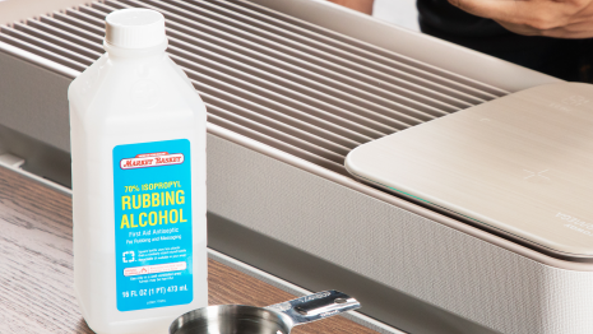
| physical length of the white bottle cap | 3.0 cm |
